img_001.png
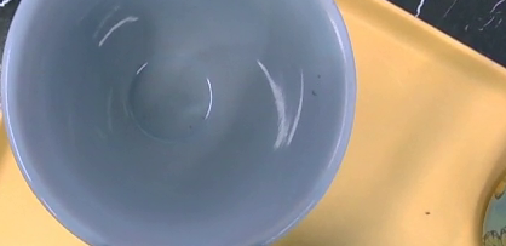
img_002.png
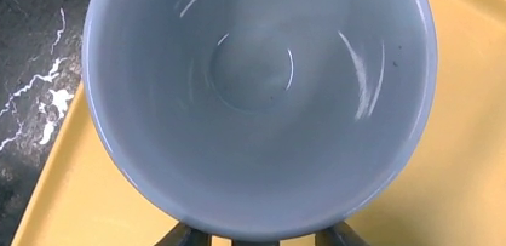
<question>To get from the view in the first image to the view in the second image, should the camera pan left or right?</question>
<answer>left</answer>
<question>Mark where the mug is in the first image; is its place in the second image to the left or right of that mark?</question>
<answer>right</answer>
